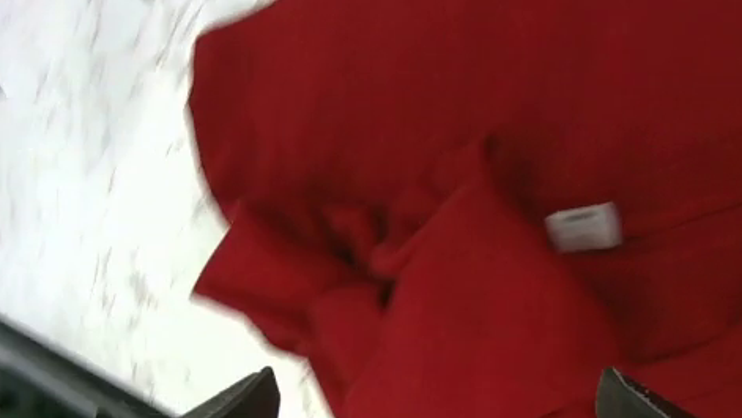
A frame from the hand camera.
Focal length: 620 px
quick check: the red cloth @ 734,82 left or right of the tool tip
Right.

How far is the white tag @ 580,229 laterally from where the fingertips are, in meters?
Right: 0.063 m.

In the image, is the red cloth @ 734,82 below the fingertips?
No.

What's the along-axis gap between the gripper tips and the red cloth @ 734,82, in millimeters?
143 mm.

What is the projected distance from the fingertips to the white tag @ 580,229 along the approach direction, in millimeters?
117 mm.

